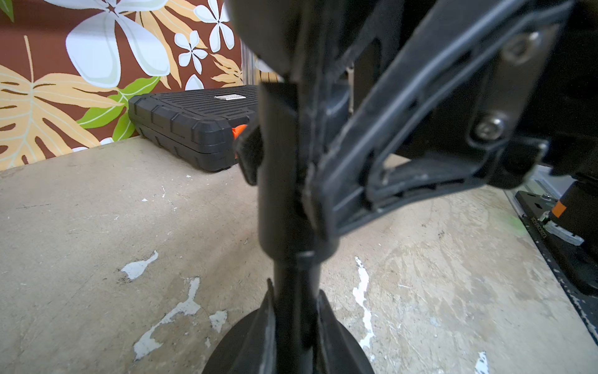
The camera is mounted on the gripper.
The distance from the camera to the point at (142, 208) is 266 millimetres.
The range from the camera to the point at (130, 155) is 381 millimetres.
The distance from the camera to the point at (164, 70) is 517 millimetres.
